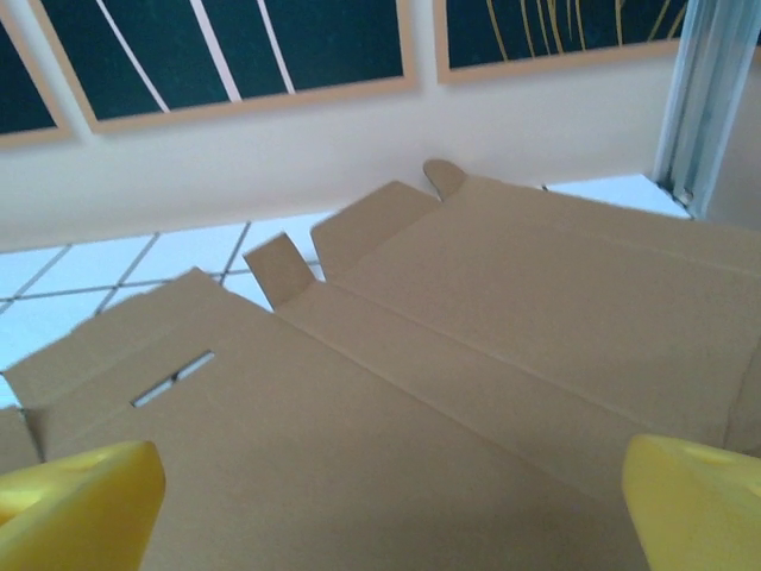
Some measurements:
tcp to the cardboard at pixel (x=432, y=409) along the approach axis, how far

13.4 cm

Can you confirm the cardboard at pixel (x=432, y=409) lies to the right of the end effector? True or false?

true

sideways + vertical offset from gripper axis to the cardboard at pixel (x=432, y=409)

2.6 cm right / 10.1 cm down

